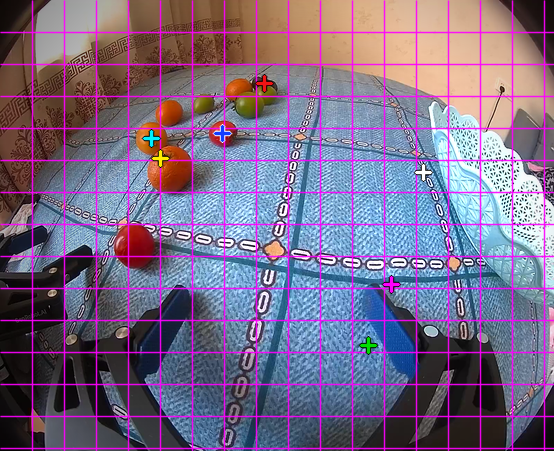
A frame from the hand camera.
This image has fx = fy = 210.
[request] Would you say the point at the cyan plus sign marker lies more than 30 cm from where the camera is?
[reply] no
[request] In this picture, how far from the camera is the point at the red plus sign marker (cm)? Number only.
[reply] 24.9
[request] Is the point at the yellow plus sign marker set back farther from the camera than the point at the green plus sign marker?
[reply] yes
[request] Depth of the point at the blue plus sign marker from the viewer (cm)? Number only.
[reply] 18.0
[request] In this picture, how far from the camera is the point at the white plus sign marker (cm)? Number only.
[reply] 16.1
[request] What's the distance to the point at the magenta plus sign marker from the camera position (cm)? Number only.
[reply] 10.9
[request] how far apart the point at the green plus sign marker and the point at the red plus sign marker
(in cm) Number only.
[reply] 31.4
